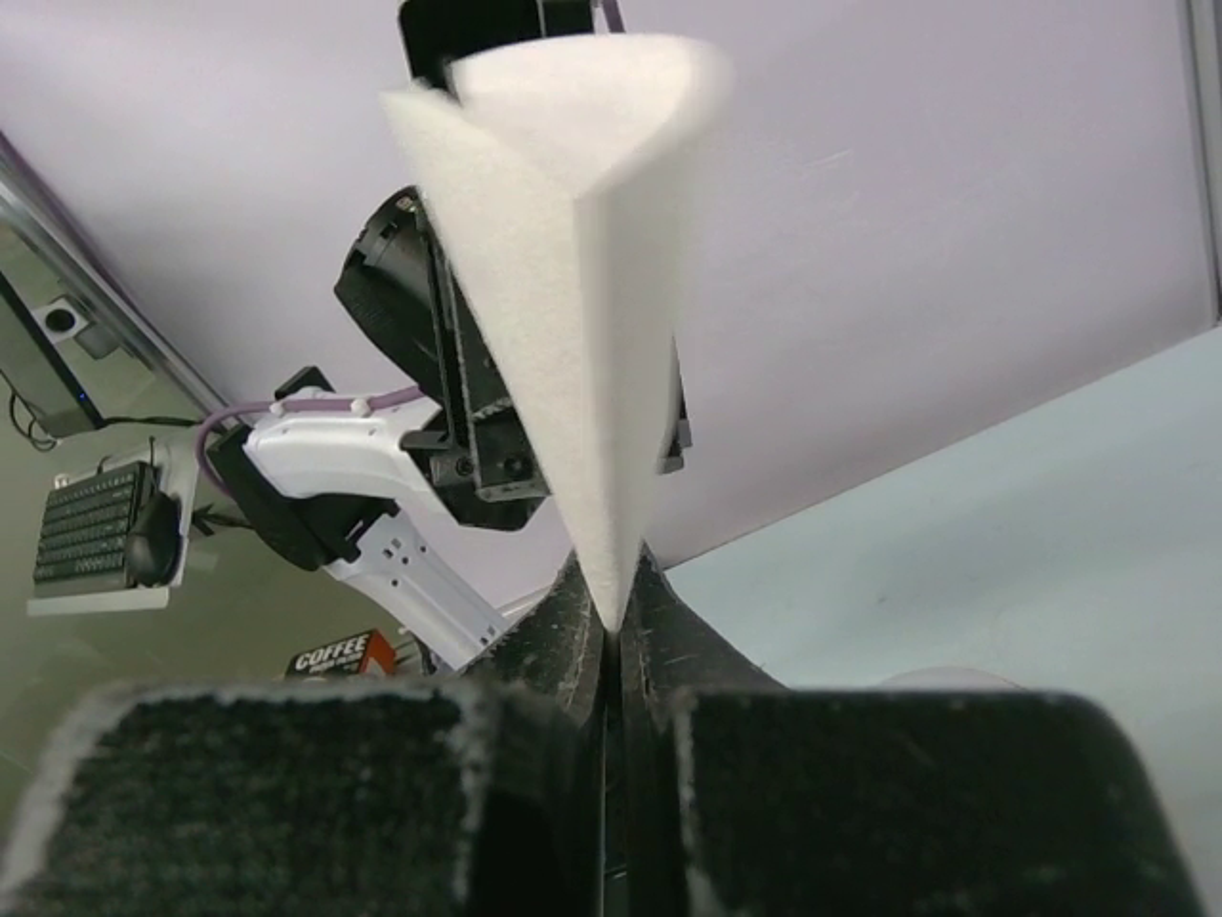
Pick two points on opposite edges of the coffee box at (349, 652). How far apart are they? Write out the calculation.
Physical span ≈ 14.6 cm
Edges: (295, 656), (395, 650)
Apparent span = √((395 − 295)² + (656 − 650)²) = 100 px
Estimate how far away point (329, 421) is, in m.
0.457
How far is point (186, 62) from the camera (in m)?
0.646
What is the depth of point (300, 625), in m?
1.873
